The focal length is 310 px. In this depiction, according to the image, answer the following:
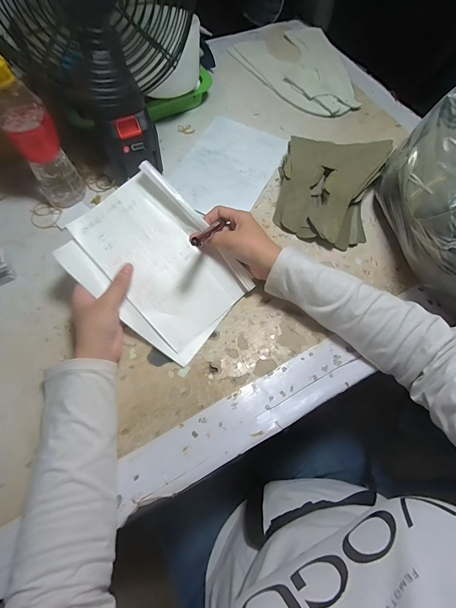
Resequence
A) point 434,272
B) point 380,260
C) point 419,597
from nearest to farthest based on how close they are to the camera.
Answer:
point 419,597 → point 434,272 → point 380,260

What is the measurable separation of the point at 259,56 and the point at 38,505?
0.81 metres

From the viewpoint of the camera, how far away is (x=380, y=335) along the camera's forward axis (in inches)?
13.98

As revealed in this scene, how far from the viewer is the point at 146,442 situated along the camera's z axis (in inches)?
13.64

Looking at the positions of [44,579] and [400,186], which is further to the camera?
[400,186]

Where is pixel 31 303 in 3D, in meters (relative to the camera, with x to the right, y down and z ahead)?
(-0.257, 0.000, 0.409)

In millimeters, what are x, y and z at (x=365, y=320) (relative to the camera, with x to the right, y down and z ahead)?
(158, 19, 360)

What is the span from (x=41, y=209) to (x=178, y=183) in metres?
0.21

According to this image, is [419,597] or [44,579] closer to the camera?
[419,597]

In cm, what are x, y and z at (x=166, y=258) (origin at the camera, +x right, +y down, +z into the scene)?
(-7.9, -5.8, 39.8)

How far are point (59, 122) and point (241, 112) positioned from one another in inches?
12.35

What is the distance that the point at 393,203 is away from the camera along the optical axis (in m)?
0.41

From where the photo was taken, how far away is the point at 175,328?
15.36 inches

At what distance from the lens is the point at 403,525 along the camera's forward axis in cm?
22.1

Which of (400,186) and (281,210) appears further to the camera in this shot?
(281,210)

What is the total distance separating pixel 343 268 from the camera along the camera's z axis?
1.450 feet

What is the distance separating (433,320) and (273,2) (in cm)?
123.6

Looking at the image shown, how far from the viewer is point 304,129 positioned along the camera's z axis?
556 mm

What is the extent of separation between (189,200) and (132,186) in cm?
11.8

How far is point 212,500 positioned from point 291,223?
0.44 meters

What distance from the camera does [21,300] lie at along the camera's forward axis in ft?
1.35

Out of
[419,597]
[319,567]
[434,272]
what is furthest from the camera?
[434,272]

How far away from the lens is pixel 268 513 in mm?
385
